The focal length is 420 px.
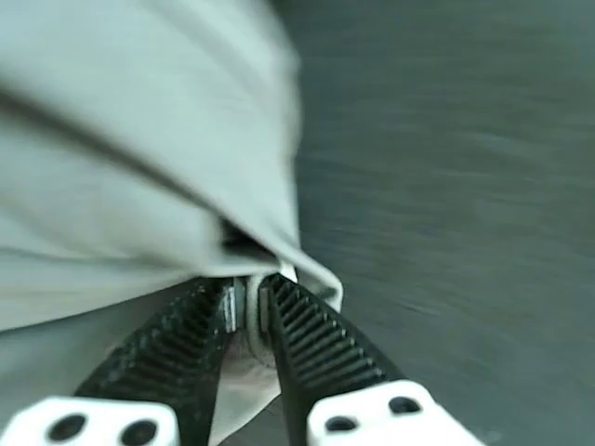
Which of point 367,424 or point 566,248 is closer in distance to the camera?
point 367,424

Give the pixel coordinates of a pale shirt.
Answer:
[122,139]

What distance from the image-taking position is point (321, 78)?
0.102 metres

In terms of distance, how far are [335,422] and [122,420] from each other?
4.3cm

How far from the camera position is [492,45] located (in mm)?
98

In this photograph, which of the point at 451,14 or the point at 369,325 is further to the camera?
the point at 369,325

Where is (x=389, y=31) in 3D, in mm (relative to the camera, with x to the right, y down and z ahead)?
(23, -42, 96)

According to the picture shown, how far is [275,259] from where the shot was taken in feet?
0.495

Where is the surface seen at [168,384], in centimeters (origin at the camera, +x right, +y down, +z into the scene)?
(-2.8, 4.0, 10.0)

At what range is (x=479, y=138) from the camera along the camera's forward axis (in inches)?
4.43

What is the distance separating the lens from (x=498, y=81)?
0.104 meters

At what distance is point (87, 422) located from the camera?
85mm

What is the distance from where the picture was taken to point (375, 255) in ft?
0.437

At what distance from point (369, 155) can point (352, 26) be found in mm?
33

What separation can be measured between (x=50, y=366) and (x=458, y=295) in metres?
0.159

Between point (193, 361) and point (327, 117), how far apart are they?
71 mm

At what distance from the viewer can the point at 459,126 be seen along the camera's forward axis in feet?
0.362
